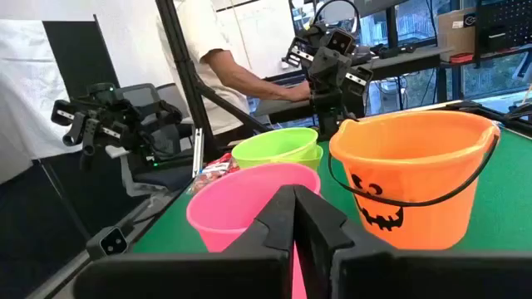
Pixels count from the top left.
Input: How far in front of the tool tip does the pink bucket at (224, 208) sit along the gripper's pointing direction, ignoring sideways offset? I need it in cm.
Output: 19.9 cm in the pointing direction.
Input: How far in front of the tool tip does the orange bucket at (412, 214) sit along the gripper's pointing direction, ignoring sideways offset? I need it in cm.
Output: 13.3 cm in the pointing direction.
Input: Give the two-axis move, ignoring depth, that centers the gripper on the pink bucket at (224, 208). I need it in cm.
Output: Correction is 7.0 cm to the left and 13.2 cm down.
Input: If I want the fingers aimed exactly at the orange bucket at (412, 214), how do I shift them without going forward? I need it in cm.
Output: Just 13.0 cm to the right and 9.8 cm down.
